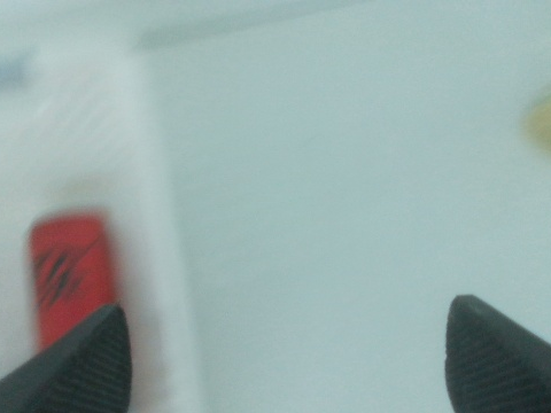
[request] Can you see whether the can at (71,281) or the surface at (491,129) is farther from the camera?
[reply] The surface at (491,129)
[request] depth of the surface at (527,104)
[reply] 44.3 cm
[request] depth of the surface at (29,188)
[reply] 37.5 cm
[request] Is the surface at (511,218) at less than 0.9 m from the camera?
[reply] Yes
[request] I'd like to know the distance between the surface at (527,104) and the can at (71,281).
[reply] 38.2 cm
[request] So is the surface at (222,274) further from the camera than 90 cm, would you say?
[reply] No
